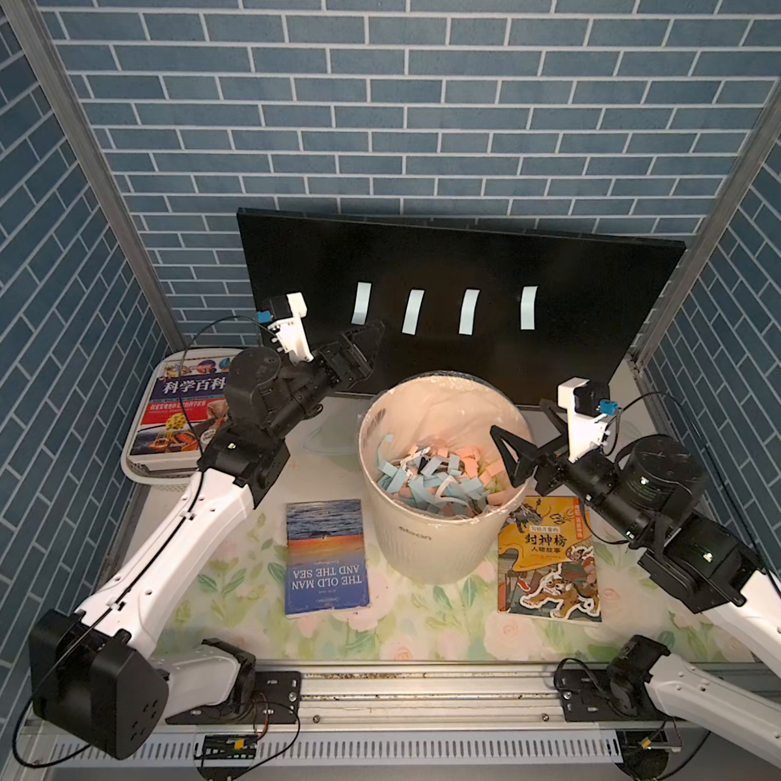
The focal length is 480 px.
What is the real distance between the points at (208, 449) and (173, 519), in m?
0.091
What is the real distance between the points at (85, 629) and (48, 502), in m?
0.480
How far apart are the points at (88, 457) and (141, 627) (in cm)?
59.3
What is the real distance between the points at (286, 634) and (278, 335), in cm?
52.2
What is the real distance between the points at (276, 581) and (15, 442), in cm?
46.5
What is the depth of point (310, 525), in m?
0.922
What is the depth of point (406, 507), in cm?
64.1
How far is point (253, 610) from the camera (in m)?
0.837
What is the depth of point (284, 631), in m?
0.814
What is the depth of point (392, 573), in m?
0.880
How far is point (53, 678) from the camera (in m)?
0.394
